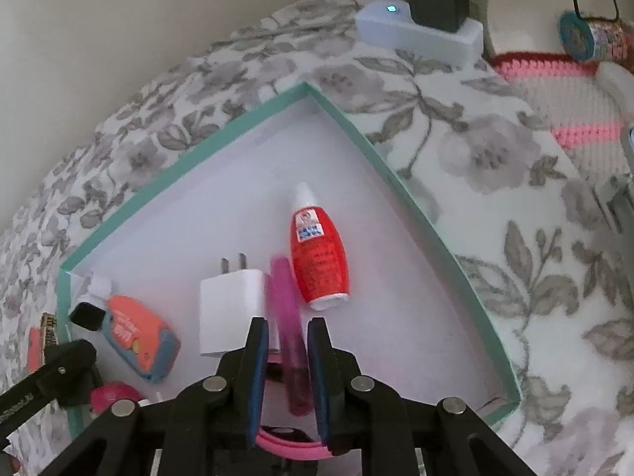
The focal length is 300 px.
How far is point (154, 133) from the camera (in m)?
0.29
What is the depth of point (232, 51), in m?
0.32
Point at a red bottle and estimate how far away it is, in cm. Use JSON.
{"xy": [315, 243], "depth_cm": 15.3}
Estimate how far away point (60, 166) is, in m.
0.45
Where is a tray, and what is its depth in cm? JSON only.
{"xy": [416, 325], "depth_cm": 13.6}
